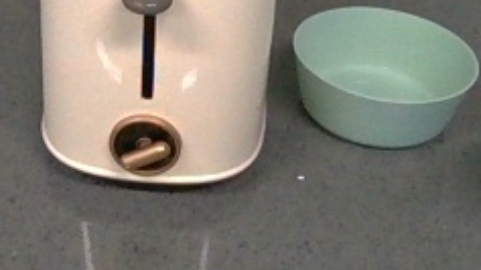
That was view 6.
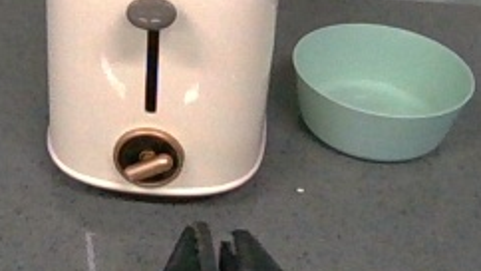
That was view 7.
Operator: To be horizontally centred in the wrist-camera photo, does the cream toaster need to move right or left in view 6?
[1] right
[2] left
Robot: 1
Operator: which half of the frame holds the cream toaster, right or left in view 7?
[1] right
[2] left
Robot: 2
